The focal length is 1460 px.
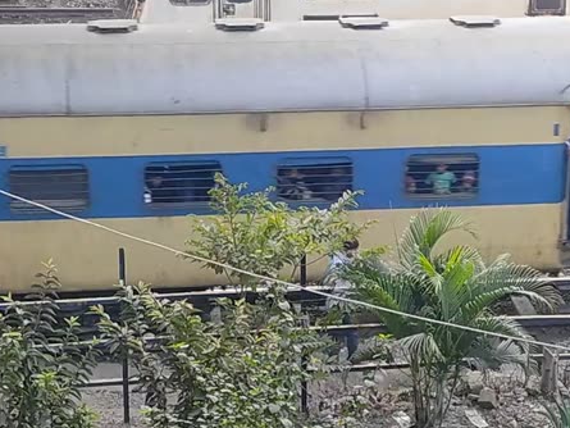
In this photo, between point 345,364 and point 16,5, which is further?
point 16,5

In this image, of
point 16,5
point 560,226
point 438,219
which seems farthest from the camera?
point 16,5

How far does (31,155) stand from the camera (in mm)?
13485

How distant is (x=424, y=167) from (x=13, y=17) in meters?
13.7

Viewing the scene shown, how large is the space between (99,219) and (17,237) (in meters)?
0.76

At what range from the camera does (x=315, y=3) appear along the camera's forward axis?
20047 millimetres

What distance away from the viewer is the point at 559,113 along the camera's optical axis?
13988 millimetres

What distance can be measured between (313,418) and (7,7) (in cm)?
1960

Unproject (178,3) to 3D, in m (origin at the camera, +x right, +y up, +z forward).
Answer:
(-1.39, 2.78, 19.60)

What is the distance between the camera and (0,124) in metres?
13.4

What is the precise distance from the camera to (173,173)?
13692mm

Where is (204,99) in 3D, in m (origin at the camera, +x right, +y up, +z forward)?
(-0.74, 1.05, 13.62)

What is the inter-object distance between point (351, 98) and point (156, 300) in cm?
610

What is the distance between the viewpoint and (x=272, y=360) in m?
7.72

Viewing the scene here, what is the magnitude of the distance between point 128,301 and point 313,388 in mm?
4435

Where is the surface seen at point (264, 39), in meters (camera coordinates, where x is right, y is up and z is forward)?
(-0.19, 1.71, 14.44)

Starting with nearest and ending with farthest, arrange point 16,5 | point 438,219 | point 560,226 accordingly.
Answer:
point 438,219
point 560,226
point 16,5

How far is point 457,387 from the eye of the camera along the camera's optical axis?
1220 cm

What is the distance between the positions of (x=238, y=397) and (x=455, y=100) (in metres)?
7.19

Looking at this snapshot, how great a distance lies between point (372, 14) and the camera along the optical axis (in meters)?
20.3

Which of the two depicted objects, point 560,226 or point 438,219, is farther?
point 560,226

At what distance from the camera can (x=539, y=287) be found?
13.0m
